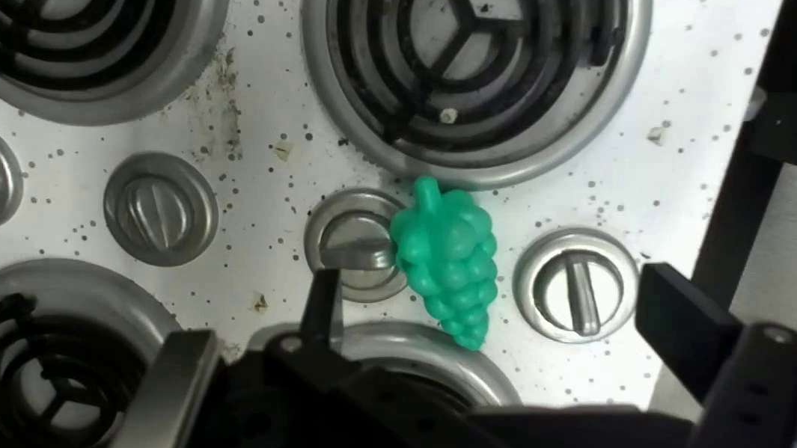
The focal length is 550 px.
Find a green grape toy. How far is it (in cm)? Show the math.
Location: (441, 230)
Endpoints: (417, 292), (491, 224)
Span in pixels = √((491 - 417)² + (292 - 224)²) = 100 px
Real span ≈ 4.0 cm
Depth = focal length · real span / span in pixels = 550 · 4.0 / 100 = 22.0 cm
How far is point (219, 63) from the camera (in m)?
0.238
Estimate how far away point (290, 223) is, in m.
0.254
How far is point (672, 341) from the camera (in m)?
0.138
